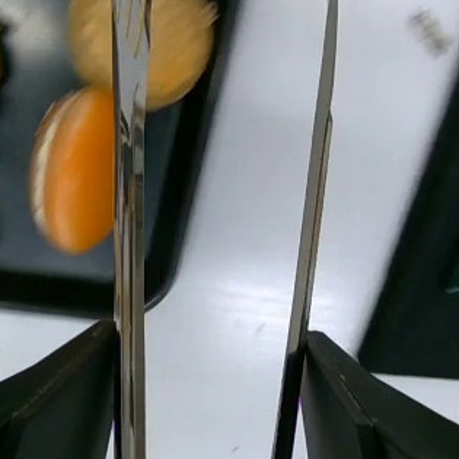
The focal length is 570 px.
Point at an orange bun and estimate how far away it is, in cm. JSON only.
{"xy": [73, 172], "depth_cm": 25.8}
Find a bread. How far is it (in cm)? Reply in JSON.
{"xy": [182, 16], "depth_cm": 25.6}
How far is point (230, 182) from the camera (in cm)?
33.3
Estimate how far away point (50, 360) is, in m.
0.116
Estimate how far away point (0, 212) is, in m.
0.307
